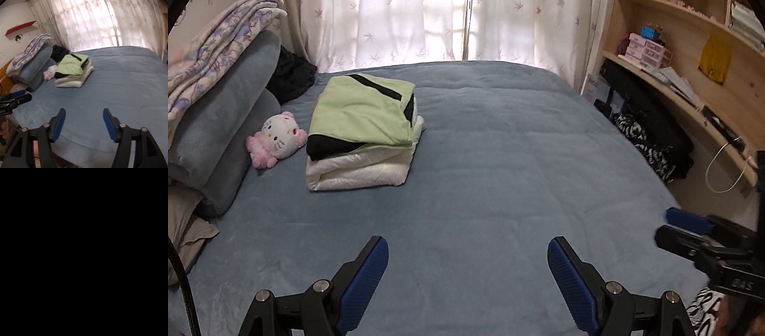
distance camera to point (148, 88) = 423 millimeters
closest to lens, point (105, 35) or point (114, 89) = point (114, 89)
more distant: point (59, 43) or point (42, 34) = point (59, 43)
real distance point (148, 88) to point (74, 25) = 1465 millimeters
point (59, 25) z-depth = 1178 millimeters
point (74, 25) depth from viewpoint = 1161 millimeters
